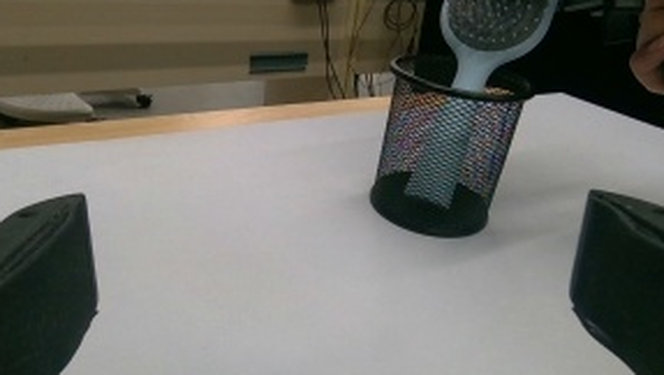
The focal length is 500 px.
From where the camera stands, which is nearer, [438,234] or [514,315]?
[514,315]

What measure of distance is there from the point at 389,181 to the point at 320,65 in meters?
1.44

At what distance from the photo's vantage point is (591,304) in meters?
0.09

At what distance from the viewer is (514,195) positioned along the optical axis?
40.4 centimetres

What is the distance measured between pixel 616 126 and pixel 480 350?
0.46m

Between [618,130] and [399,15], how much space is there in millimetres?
1299

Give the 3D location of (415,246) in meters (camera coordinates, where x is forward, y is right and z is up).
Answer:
(0.319, 0.050, -0.036)

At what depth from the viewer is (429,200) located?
1.067ft

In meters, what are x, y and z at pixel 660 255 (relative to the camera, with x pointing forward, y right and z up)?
(0.079, 0.048, -0.010)

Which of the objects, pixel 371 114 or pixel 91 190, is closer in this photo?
pixel 91 190

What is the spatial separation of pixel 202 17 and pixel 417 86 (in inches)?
50.23

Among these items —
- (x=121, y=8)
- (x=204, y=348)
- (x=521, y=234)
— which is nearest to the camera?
(x=204, y=348)

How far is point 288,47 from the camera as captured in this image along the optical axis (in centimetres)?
161.6

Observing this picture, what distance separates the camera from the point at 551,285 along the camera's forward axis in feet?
0.99

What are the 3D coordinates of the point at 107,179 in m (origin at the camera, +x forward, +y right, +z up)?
(0.339, -0.158, 0.006)

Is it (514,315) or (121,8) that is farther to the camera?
(121,8)

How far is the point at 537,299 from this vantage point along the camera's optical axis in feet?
0.94

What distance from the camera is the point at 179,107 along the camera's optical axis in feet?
7.08

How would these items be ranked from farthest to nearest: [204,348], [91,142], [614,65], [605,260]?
[614,65]
[91,142]
[204,348]
[605,260]

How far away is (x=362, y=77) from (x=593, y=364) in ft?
5.44

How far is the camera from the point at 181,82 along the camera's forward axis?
4.876ft

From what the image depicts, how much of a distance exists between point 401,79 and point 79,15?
1224 millimetres

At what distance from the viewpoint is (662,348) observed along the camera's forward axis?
7.9 cm
